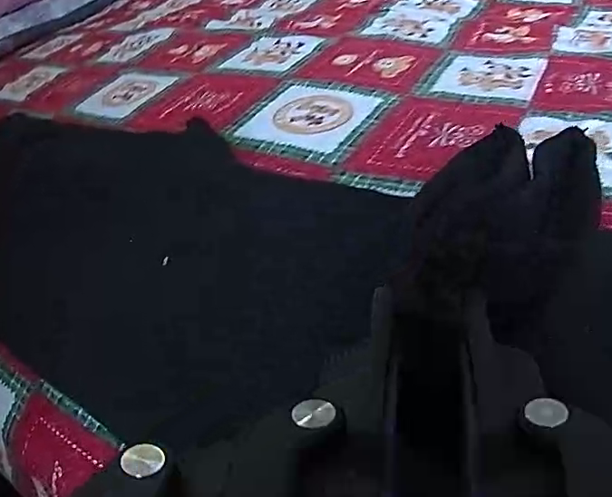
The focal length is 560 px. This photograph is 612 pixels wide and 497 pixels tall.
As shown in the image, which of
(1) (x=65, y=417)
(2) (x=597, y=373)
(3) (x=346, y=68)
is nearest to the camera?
(2) (x=597, y=373)

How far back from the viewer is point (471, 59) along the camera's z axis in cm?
40.7

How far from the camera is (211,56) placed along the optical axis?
49.1 cm

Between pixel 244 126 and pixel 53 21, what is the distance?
55.9cm

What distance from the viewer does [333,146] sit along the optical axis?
1.100ft

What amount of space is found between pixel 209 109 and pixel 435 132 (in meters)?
0.173

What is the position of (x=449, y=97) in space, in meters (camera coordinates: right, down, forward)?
(0.097, -0.103, 0.363)

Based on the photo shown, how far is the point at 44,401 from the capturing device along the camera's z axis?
0.255 metres

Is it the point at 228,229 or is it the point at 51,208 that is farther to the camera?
the point at 51,208

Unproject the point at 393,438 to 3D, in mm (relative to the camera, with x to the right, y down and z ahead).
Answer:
(12, 28, 79)

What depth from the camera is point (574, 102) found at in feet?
1.077

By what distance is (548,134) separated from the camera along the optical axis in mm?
304

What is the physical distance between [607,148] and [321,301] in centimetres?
18.4

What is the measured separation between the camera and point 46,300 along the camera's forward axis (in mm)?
282

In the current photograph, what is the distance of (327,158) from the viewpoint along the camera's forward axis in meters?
0.327

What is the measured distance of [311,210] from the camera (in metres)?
0.269

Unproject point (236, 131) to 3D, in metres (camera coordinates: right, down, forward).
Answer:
(-0.048, -0.076, 0.366)

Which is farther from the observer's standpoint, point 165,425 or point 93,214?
point 93,214

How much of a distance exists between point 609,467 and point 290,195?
0.759 feet

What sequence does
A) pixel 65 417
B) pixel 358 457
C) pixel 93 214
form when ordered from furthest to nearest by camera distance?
pixel 93 214 > pixel 65 417 > pixel 358 457

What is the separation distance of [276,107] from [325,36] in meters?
0.138

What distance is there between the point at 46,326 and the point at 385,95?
0.265 metres

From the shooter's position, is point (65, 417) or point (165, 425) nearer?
point (165, 425)
